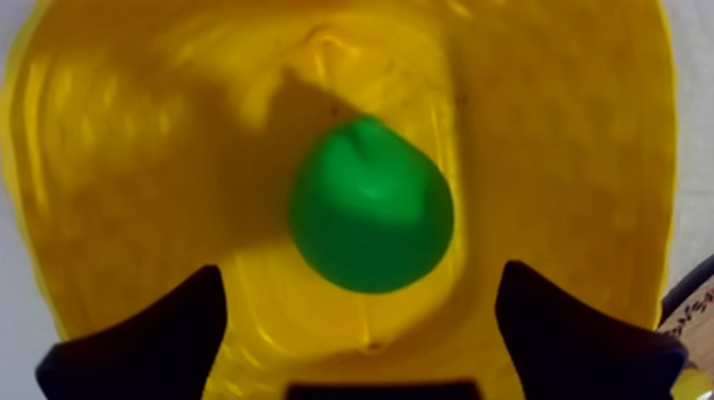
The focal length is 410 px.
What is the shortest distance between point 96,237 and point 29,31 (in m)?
0.070

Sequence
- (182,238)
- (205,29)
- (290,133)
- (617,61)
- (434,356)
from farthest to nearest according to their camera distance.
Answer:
(434,356) > (290,133) > (182,238) > (205,29) > (617,61)

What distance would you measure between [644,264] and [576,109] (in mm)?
60

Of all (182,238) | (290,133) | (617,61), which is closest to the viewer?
(617,61)

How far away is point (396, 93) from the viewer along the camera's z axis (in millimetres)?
187

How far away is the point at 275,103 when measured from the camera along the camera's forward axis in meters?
0.181

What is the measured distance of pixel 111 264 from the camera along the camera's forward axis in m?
0.122

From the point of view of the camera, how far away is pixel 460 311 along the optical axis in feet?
0.710

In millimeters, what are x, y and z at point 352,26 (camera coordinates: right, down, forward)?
(-2, -79, 172)

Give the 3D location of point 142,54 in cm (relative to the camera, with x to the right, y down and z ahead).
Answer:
(-7.3, -5.1, 12.1)

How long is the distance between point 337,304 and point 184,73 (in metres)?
0.139

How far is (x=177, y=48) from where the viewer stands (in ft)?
0.451

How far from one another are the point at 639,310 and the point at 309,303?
16.0 cm

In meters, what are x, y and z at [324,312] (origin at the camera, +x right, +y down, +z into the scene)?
(-0.017, 0.059, 0.218)

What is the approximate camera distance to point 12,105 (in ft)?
0.244

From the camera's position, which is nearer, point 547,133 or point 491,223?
point 547,133

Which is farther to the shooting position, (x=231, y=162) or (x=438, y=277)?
(x=438, y=277)

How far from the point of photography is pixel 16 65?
0.237 feet

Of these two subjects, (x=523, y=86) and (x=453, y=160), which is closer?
(x=523, y=86)

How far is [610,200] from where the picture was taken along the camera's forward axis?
0.125 metres

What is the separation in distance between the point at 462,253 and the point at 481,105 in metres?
0.078

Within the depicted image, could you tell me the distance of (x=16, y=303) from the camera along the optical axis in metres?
0.216

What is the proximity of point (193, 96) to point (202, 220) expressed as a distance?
0.057m
